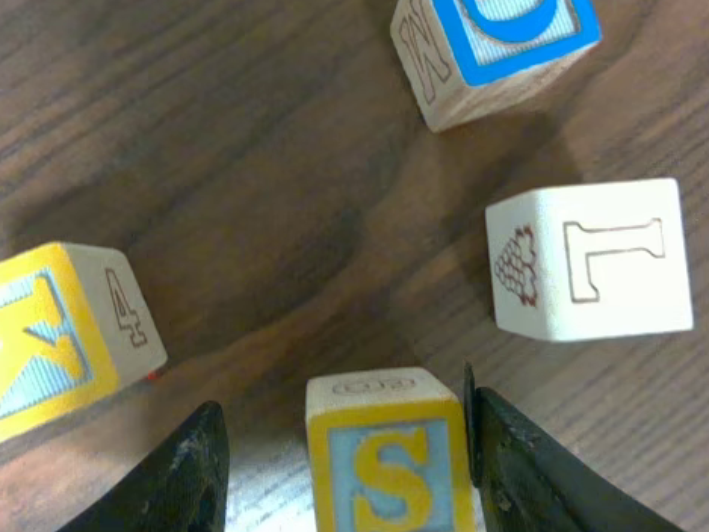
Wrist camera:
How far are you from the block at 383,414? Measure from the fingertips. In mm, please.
11 mm.
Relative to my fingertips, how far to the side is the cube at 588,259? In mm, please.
Right by 49 mm.
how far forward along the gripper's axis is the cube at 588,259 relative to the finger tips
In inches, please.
0.6 in.
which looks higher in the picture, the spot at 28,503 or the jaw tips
The jaw tips.
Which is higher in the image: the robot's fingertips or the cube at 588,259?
The cube at 588,259.
